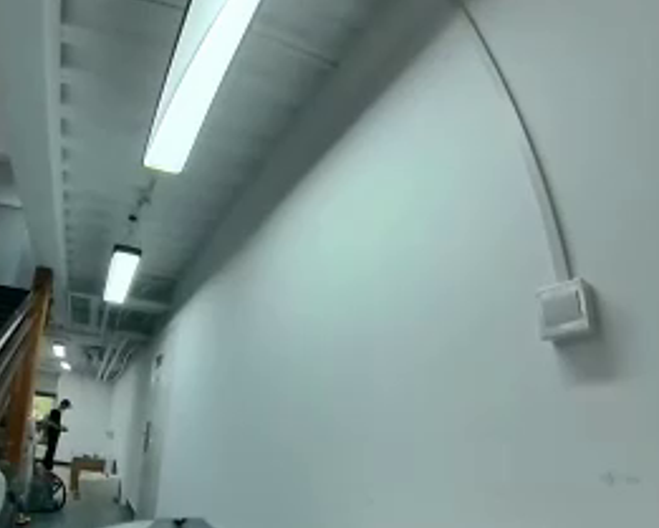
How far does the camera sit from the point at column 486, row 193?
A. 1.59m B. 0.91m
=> B.
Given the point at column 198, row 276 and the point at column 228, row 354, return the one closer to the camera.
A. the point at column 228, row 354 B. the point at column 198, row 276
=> A.
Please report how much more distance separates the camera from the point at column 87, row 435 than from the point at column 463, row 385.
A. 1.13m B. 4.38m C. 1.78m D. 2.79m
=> D.
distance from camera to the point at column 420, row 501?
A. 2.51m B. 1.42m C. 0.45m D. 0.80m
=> D.
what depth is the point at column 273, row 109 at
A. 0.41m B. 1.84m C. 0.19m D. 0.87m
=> B.
